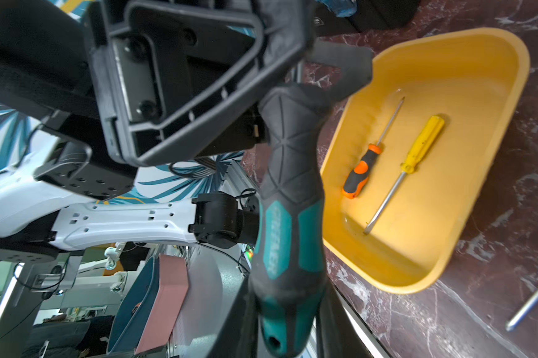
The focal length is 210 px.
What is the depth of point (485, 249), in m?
0.20
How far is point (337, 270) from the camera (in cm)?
30.5
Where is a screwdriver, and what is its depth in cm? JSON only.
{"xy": [435, 124], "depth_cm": 23.7}
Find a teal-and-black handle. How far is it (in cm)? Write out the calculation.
Position in the image: (281, 267)
Edge pixels: (260, 218), (321, 222)
Apparent size = sqrt((321 - 260)**2 + (222 - 218)**2) = 61 px
True size ~ 2.1 cm
Distance = focal length * true size / apparent size = 210 * 2.1 / 61 = 7.2 cm
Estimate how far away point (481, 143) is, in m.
0.21
